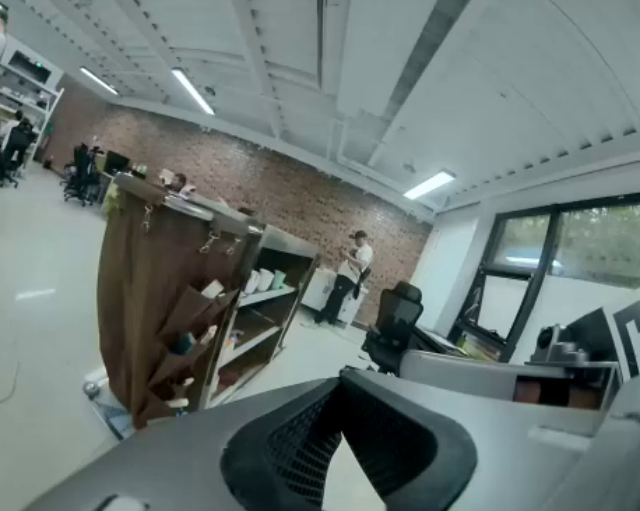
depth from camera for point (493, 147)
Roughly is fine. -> 1.7 m
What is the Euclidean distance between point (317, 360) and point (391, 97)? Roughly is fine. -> 2.8 m
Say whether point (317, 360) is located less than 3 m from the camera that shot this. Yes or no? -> yes
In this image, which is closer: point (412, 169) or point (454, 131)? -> point (454, 131)
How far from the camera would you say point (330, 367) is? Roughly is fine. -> 1.9 m
